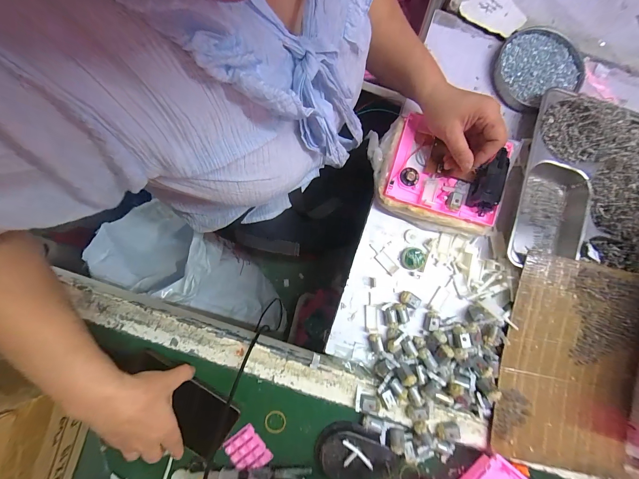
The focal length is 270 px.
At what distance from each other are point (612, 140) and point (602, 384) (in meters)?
0.354

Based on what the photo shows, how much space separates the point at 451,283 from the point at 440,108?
25.6 centimetres

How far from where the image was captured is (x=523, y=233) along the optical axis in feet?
1.422

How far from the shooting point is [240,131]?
22.5cm

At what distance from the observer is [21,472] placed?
0.292m

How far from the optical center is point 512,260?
15.53 inches

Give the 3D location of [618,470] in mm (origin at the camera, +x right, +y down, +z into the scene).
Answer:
(425, 328, 386)

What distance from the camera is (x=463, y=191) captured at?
402mm

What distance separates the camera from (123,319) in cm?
39.6

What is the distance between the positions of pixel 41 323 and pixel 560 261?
2.066ft

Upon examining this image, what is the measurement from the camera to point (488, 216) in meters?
0.395

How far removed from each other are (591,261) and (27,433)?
72.3cm

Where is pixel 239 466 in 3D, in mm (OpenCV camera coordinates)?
(-114, 322, 385)

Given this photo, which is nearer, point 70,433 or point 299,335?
point 70,433

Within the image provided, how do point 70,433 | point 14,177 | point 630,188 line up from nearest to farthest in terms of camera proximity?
point 14,177 < point 70,433 < point 630,188

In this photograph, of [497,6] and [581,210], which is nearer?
[581,210]

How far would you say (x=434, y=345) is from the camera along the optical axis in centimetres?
39.7

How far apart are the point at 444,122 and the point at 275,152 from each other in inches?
9.20

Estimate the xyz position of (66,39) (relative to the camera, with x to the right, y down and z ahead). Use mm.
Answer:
(-119, -94, 128)

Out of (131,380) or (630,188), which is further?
(630,188)

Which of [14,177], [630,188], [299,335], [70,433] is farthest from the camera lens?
[299,335]

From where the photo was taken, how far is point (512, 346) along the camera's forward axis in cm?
39.2

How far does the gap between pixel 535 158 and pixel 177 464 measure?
686mm
